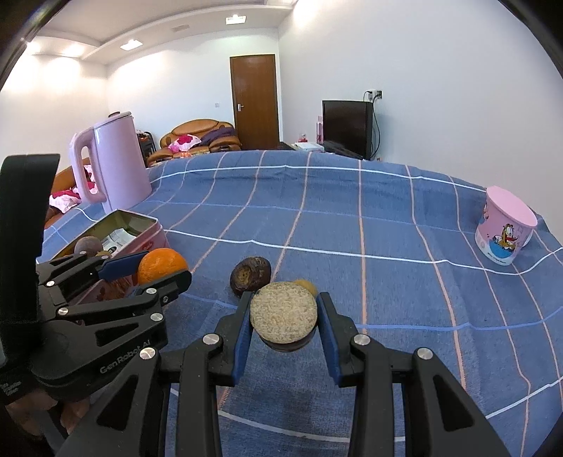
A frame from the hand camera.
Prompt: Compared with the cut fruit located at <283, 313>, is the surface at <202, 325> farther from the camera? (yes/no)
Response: Yes

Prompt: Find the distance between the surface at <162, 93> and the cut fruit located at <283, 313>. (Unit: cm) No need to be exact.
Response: 458

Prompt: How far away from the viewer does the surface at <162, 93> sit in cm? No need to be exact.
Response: 288

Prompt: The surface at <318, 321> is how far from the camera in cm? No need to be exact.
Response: 10

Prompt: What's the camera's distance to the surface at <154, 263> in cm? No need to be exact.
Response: 15

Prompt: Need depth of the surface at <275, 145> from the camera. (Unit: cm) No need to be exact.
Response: 416

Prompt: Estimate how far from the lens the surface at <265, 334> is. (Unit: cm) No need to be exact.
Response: 9

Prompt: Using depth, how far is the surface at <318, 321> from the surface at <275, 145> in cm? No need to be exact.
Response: 455

